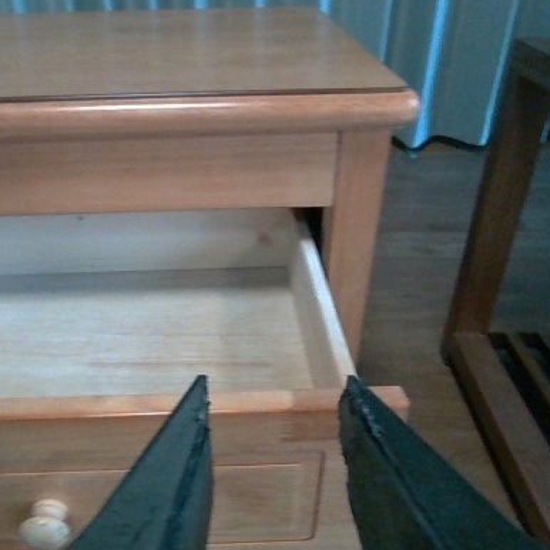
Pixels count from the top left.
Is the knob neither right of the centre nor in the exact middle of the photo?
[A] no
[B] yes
B
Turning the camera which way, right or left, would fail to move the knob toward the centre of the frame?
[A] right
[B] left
A
